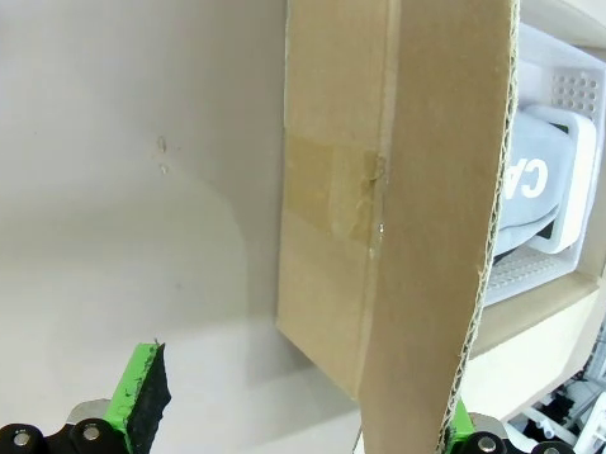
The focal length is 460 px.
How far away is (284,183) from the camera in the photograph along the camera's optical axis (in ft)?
0.990

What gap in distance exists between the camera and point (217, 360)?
0.323 meters

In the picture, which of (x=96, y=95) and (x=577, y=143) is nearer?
(x=96, y=95)

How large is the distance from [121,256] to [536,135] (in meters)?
0.326

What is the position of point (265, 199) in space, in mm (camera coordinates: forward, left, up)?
(306, 25, 18)

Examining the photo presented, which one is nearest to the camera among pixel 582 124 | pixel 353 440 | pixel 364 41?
pixel 364 41

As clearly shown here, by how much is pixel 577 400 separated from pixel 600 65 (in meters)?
2.292

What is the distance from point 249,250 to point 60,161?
13.8 cm

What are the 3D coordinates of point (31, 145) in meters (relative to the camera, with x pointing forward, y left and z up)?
(0.217, 0.147, 0.046)

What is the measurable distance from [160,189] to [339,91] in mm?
122

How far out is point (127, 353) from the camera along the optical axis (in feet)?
0.927

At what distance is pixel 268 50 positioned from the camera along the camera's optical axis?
0.907 feet

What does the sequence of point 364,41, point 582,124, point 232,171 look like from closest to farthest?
point 364,41, point 232,171, point 582,124

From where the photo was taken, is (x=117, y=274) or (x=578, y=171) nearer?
(x=117, y=274)

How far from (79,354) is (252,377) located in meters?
0.138

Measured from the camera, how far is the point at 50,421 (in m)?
0.263

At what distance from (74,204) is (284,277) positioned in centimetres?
14.7

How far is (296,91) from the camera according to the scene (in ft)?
0.890

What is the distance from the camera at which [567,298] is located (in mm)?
399

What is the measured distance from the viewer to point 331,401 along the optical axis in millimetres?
405

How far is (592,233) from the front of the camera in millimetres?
437

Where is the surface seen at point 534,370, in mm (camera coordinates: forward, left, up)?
(399, -230, -138)
